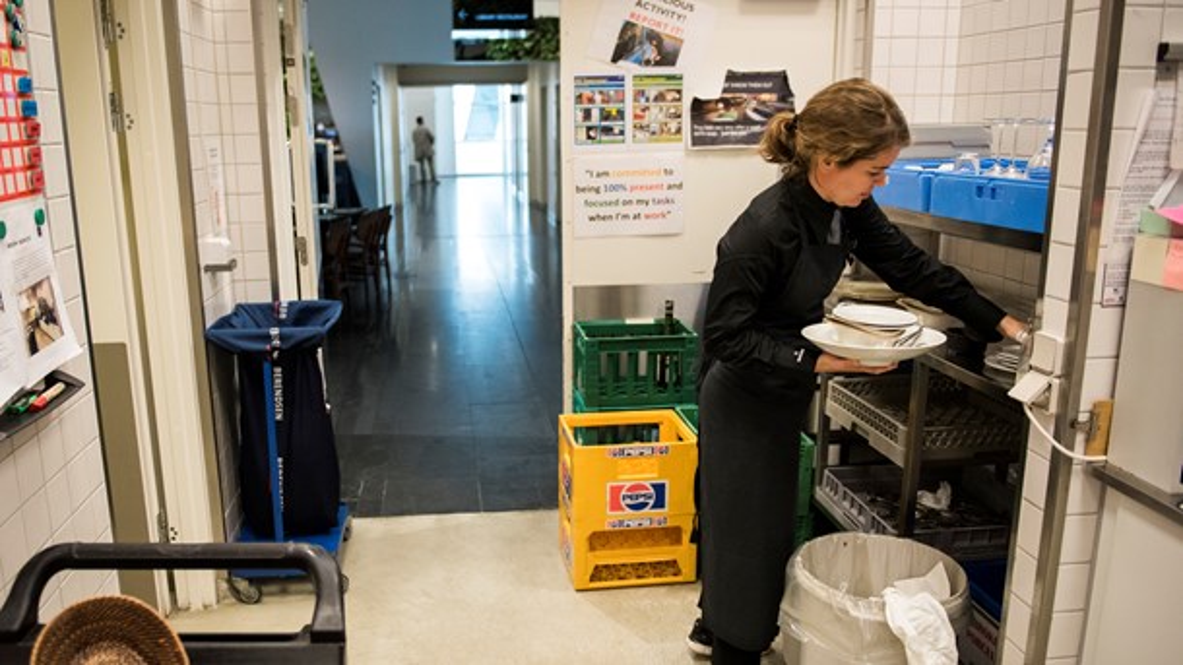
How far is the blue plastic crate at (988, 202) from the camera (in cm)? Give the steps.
Edges: (930, 197), (1047, 207)
Actual span ≈ 28.9 cm
Apparent span = √((1047 - 930)² + (207 - 197)²) = 117 px
Focal length ≈ 930 px
Distance from the camera = focal length · actual span / apparent span = 930 · 28.9 / 117 = 229.7 cm
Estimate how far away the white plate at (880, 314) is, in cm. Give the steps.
Edges: (831, 311), (919, 320)
Actual span ≈ 21.0 cm
Apparent span = √((919 - 831)² + (320 - 311)²) = 88 px
Distance from the camera = focal length · actual span / apparent span = 930 · 21.0 / 88 = 221.9 cm
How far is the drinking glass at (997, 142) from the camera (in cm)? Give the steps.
Edges: (1002, 118), (997, 175)
Actual span ≈ 17.3 cm
Apparent span = √((1002 - 997)² + (175 - 118)²) = 57 px
Distance from the camera = focal length · actual span / apparent span = 930 · 17.3 / 57 = 282.3 cm
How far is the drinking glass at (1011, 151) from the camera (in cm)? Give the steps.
Edges: (1008, 118), (1010, 177)
Actual span ≈ 16.9 cm
Apparent span = √((1010 - 1008)² + (177 - 118)²) = 59 px
Distance from the camera = focal length · actual span / apparent span = 930 · 16.9 / 59 = 266.4 cm
